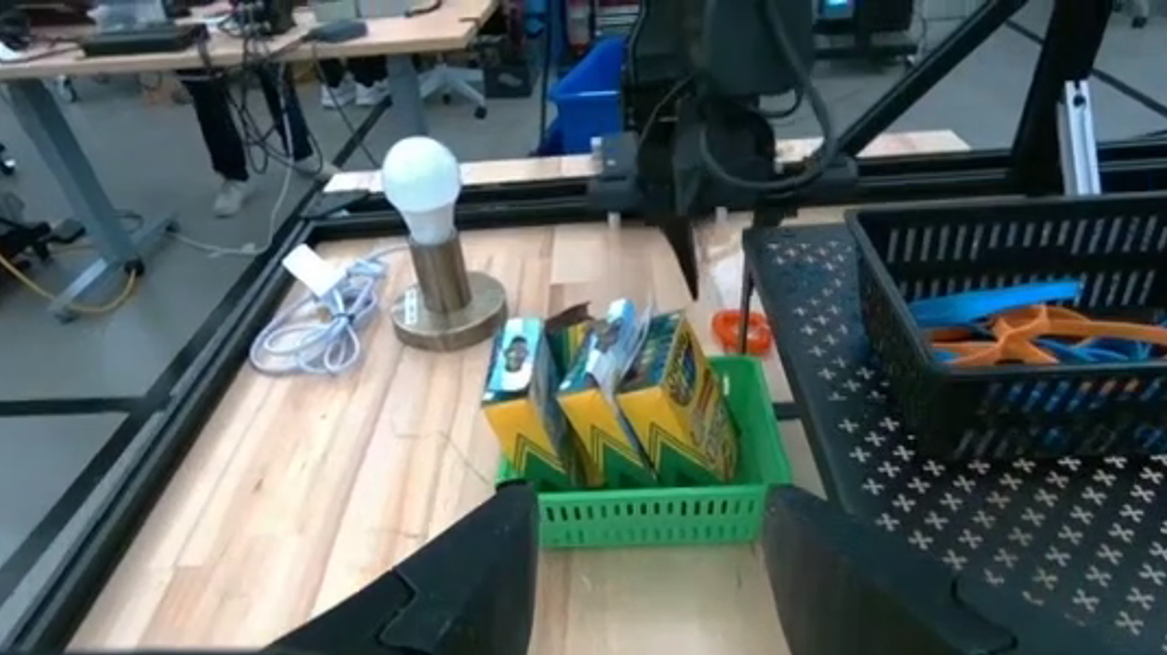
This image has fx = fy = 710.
### I need to know which of the blue bin seen at (588, 88) and the yellow crayon box seen at (525, 416) is farther from the camera.
The blue bin

### open gripper how much for the yellow crayon box seen at (525, 416)?
3.7 cm

### depth from camera for the light bulb lamp
57.6 cm

### I need the length of the yellow crayon box seen at (525, 416).
9.4 cm

